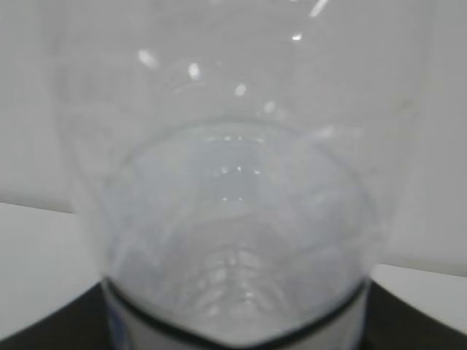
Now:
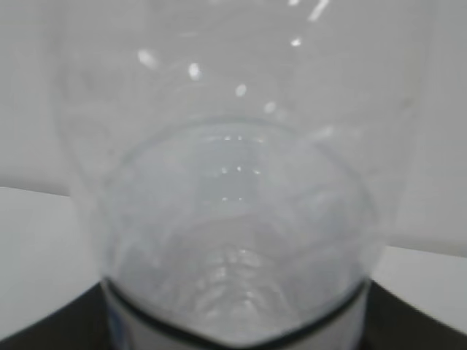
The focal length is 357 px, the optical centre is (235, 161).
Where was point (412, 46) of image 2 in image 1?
[400, 78]
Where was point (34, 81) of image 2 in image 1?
[42, 104]
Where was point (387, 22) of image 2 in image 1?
[377, 57]
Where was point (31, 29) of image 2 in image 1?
[40, 57]
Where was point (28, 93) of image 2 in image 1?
[35, 116]
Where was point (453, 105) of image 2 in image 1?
[440, 133]
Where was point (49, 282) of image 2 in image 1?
[55, 299]
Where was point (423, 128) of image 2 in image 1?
[412, 154]
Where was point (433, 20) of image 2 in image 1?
[419, 55]
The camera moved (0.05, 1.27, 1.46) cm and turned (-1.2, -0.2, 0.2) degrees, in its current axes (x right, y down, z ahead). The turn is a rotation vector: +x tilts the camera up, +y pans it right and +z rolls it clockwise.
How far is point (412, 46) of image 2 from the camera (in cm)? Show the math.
In image 1: (400, 78)
Lens distortion: small
Corrected for the turn = (400, 78) rotated by (1.2, 0.2, -0.2) degrees = (402, 69)
Disparity in y = 69 - 46 = 23 px
Pixels from centre = 69 - 161 = -92 px
Depth = (focal length × move down - pixels from centre × move ahead) / disparity = (357 × 1.27 - (-92) × 1.46) / 23 = (453.39 - (-134.32)) / 23 = 587.71 / 23 = 25.6 cm
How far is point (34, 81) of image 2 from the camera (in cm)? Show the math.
In image 1: (42, 104)
Lens distortion: small
Corrected for the turn = (42, 104) rotated by (1.2, 0.2, -0.2) degrees = (43, 97)
Disparity in y = 97 - 81 = 16 px
Pixels from centre = 97 - 161 = -64 px
Depth = (focal length × move down - pixels from centre × move ahead) / disparity = (357 × 1.27 - (-64) × 1.46) / 16 = (453.39 - (-93.44)) / 16 = 546.83 / 16 = 34.2 cm
